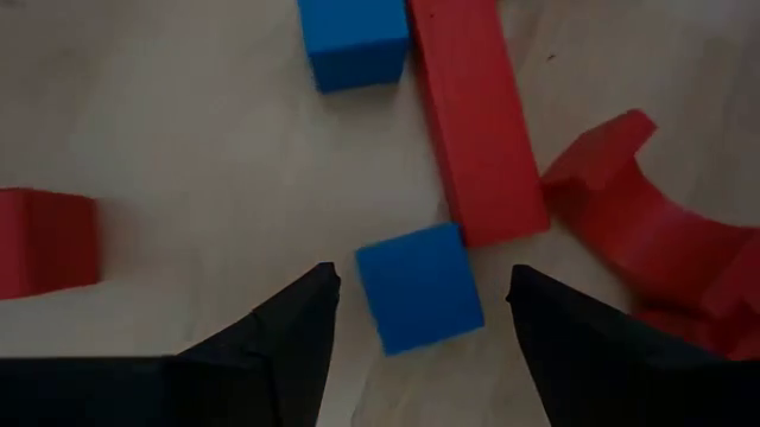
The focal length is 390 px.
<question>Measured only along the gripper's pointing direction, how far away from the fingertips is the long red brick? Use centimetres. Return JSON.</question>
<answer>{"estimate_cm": 3.3}</answer>
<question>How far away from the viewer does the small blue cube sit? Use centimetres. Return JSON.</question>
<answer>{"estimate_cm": 11.2}</answer>
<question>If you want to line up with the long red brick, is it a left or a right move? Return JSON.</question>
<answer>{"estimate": "right"}</answer>
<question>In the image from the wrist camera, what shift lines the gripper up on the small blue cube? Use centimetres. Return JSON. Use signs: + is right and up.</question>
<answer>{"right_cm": 0.0, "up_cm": -0.4}</answer>
